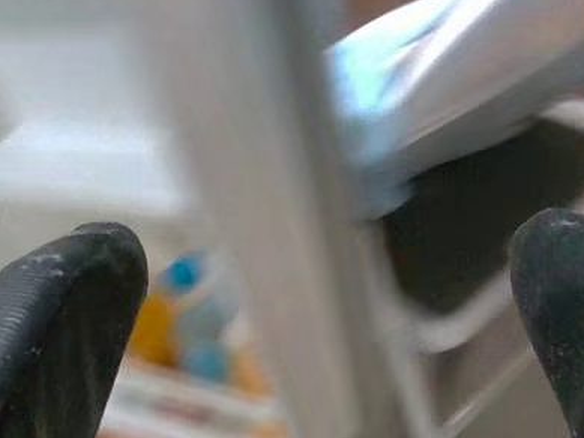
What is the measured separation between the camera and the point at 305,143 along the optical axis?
1.320ft

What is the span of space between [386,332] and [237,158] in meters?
0.273

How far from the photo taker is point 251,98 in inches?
14.37

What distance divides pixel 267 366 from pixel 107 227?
379 millimetres

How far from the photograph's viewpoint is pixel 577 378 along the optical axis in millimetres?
81

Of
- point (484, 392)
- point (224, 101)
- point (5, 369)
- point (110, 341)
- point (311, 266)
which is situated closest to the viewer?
point (5, 369)

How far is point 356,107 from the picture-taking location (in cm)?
40.3

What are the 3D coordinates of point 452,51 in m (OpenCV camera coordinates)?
(0.100, -0.104, 0.380)

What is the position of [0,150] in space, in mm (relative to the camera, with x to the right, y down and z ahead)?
(-241, -56, 502)

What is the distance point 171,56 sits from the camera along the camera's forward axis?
0.318m

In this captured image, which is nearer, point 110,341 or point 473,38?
point 110,341

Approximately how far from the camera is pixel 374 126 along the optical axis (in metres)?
0.404

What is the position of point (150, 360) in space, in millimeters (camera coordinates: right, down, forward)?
(-131, 132, 563)

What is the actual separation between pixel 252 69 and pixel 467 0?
5.16 inches

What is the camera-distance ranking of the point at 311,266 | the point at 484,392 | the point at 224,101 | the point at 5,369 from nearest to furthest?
the point at 5,369 < the point at 224,101 < the point at 311,266 < the point at 484,392

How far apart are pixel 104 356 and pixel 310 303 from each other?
393 millimetres

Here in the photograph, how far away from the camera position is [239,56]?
34.8cm

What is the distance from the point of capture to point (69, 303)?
71mm

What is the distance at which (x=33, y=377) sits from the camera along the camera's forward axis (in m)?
0.063

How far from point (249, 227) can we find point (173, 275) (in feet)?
0.472

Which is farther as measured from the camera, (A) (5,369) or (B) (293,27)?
(B) (293,27)

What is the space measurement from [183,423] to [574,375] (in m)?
0.561
